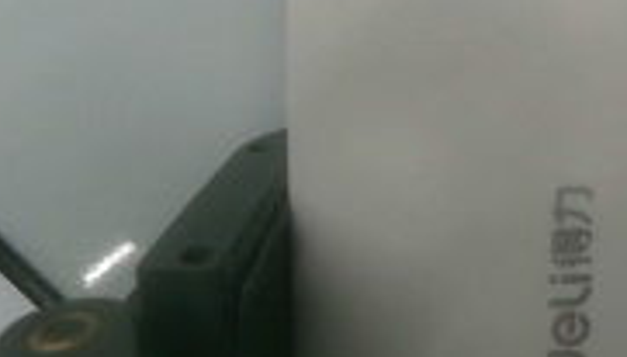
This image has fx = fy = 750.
distance from camera to the point at (x=555, y=88): 7.7cm
line length the point at (x=618, y=313) to the point at (x=555, y=88): 2.6cm
depth of the point at (x=150, y=320): 7.4cm
the point at (x=413, y=60) depth from viewpoint: 8.0cm
the point at (x=150, y=112) → the point at (x=150, y=320) length: 4.0cm
farthest of the point at (x=569, y=129) and the point at (x=150, y=112): the point at (x=150, y=112)
